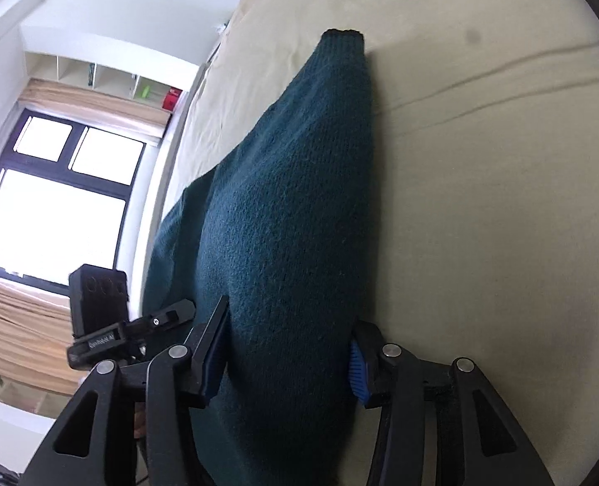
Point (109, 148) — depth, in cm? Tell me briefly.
In this image, the depth of point (109, 148) is roughly 183cm.
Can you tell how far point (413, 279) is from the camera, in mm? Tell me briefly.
The z-distance from the camera to point (413, 279) is 118mm.
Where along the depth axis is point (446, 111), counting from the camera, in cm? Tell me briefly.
Along the camera's viewing axis, point (446, 111) is 11cm out.
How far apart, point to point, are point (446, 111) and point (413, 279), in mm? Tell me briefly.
The real-world distance between point (446, 111) and point (413, 279) is approximately 95mm.
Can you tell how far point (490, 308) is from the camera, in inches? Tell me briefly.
From the lens, point (490, 308) is about 3in away.
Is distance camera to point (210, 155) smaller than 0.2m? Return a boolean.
false
